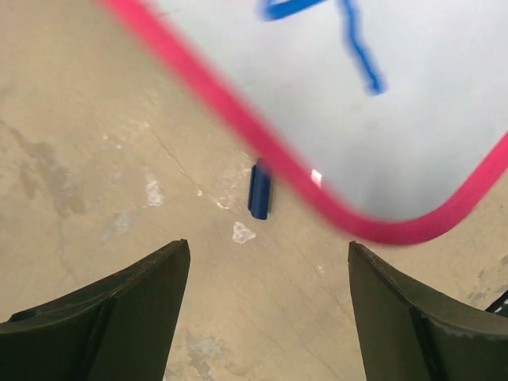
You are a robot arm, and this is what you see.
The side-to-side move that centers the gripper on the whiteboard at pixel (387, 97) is 7.2cm to the right.
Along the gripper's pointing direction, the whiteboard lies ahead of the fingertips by 10.4cm.
